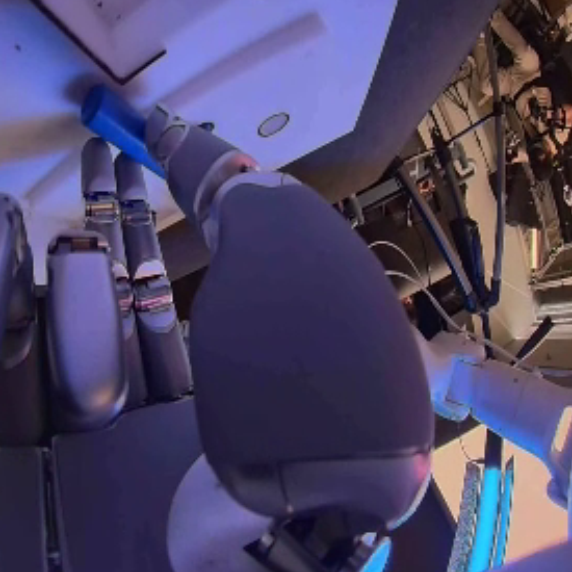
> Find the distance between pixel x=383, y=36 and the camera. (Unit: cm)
14.8cm or so.
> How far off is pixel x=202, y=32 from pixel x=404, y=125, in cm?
About 33.9cm, straight-line.
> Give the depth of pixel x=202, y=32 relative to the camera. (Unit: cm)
I'd estimate 8.6cm.
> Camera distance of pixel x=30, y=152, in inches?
It's roughly 3.4in from the lens.
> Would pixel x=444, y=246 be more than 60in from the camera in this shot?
No.
